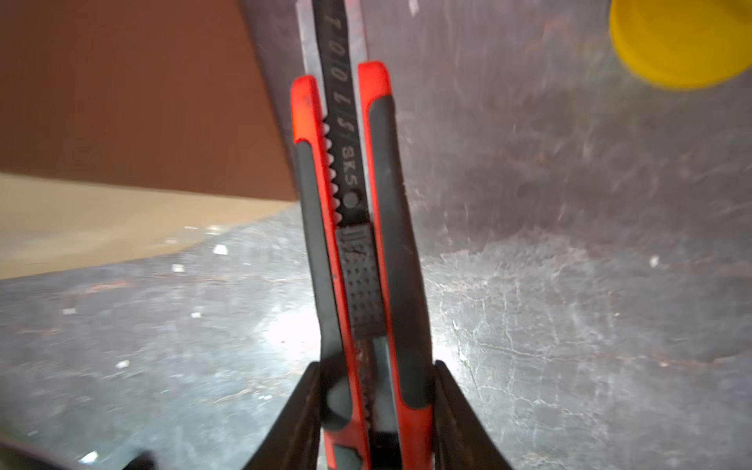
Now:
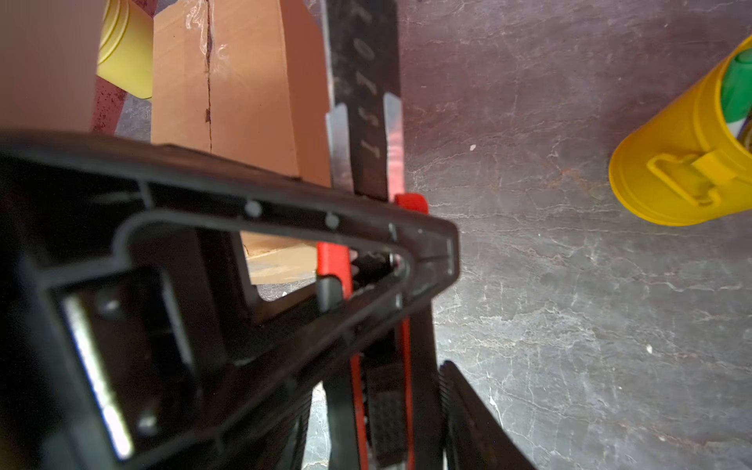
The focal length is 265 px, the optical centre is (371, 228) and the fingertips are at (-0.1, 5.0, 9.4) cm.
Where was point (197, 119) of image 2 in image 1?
out of view
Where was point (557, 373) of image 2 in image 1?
[541, 310]
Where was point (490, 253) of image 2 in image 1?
[448, 165]
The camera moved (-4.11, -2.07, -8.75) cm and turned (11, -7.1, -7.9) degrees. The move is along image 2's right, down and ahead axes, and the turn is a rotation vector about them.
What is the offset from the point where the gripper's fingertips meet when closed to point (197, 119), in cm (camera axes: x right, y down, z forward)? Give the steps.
In image 1: out of view, so can't triangulate
Depth by eye ≈ 20.1 cm
Right of the camera ≈ -13.2 cm
Down from the camera ≈ -7.8 cm
From the fingertips = (right, down, depth) − fingertips = (-13.2, -7.8, 20.1) − (-0.1, 5.0, 9.4) = (-13.1, -12.8, 10.7) cm
Between the fingers? no
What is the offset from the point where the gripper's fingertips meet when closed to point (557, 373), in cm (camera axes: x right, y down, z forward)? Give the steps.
In image 1: (541, 310)
Lens distortion: small, but non-square pixels can throw off triangulation
Depth by eye ≈ 24.4 cm
Right of the camera ≈ 17.2 cm
Down from the camera ≈ 12.6 cm
From the fingertips = (right, down, depth) − fingertips = (17.2, 12.6, 24.4) − (-0.1, 5.0, 9.4) = (17.3, 7.6, 15.0) cm
Between the fingers? no
